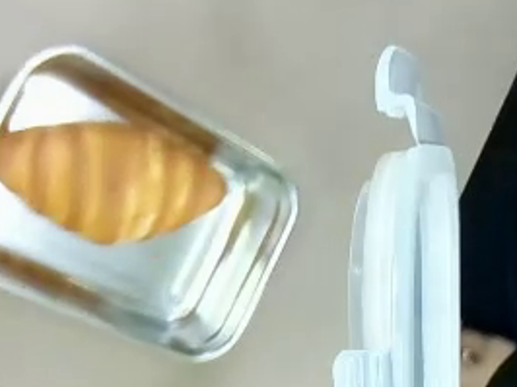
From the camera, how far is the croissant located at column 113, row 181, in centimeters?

37.0

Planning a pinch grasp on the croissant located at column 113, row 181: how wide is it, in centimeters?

6.8

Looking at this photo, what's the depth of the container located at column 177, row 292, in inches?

17.9

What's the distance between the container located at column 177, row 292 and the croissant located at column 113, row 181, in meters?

0.106

